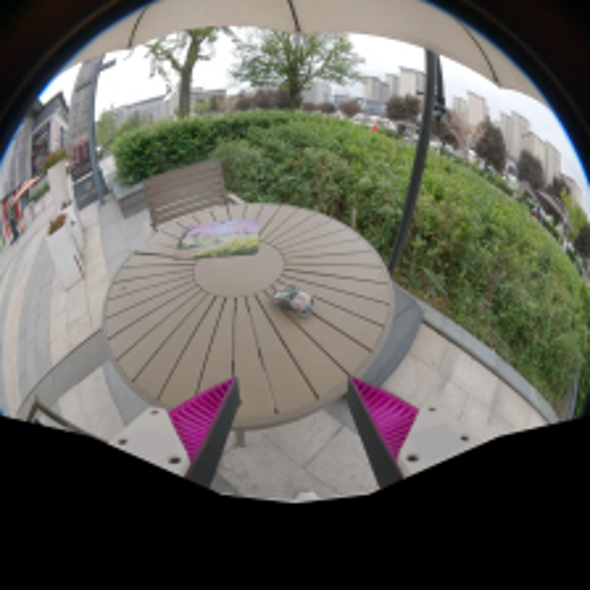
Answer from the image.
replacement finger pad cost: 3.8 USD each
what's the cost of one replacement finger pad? One replacement finger pad costs 3.8 USD.
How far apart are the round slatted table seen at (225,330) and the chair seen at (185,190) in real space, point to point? About 1.11 m.
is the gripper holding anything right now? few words nothing, jaws are empty
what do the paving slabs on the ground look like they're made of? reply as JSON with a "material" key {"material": "stone"}
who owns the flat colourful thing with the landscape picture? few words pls can't tell from a photo
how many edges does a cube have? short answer 12 edges
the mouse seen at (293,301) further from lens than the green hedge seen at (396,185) No.
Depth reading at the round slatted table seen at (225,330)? About 0.47 m.
